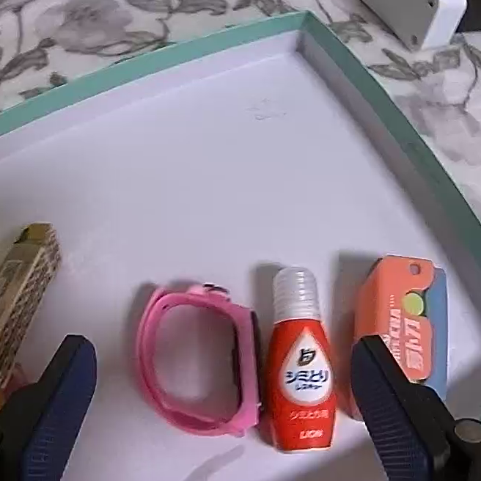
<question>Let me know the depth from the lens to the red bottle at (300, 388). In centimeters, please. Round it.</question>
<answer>The camera is separated from the red bottle at (300, 388) by 16 cm.</answer>
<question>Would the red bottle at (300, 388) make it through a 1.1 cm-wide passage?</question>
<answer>No</answer>
